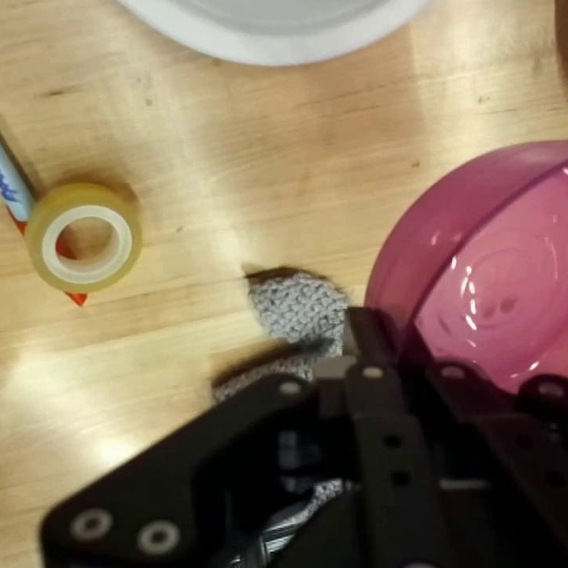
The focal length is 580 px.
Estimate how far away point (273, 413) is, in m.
0.11
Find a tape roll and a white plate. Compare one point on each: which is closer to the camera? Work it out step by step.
Tape roll: at (76, 202), depth ≈ 23.0 cm
White plate: at (255, 32), depth ≈ 20.8 cm
Depths: 20.8 < 23.0
Closer to the camera: white plate
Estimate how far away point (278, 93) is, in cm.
23.1
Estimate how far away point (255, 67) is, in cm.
22.3
